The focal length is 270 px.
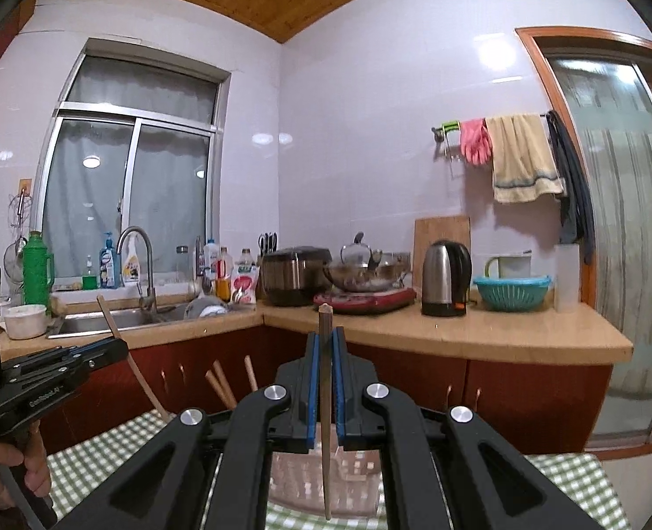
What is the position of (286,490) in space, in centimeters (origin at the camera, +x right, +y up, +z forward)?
(-5.5, -31.7, 28.0)

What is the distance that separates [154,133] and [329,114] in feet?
3.59

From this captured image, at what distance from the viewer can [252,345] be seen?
3.063ft

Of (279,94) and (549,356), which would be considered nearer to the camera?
(549,356)

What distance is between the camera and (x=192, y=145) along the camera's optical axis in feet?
4.93

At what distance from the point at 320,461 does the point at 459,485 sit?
287 mm

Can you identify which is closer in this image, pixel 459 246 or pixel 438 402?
pixel 438 402

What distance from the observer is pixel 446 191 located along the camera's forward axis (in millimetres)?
1060

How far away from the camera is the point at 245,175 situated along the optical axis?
5.196ft

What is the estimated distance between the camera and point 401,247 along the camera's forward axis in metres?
1.21

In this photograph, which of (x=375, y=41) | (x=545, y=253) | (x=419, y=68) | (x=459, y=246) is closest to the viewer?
(x=459, y=246)

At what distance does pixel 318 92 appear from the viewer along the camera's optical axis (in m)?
1.52

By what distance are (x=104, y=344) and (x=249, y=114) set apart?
1837 mm

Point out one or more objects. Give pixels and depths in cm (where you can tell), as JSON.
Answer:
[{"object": "kettle", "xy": [446, 279], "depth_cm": 74.2}, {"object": "pale perforated utensil basket", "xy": [358, 482], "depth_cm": 25.2}, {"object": "kitchen counter", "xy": [455, 332], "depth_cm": 58.3}, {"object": "wok", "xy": [362, 274]}]

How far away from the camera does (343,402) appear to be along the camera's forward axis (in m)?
0.07

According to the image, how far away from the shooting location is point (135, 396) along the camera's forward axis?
57.3cm

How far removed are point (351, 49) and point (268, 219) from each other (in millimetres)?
1283

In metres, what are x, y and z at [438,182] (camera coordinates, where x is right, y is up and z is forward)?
(0.494, 0.363, 1.084)
